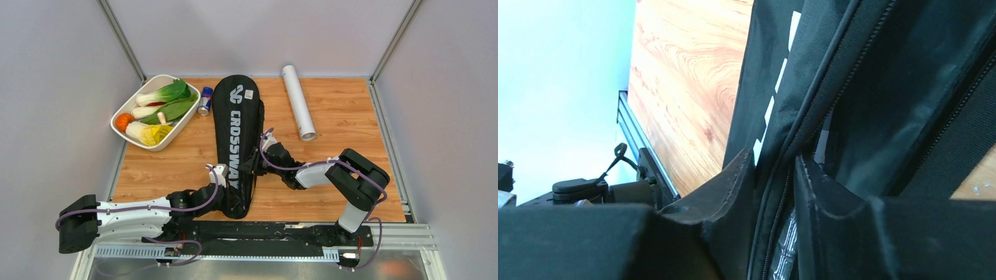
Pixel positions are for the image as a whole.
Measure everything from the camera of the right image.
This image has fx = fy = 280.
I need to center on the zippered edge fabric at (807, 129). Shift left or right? right
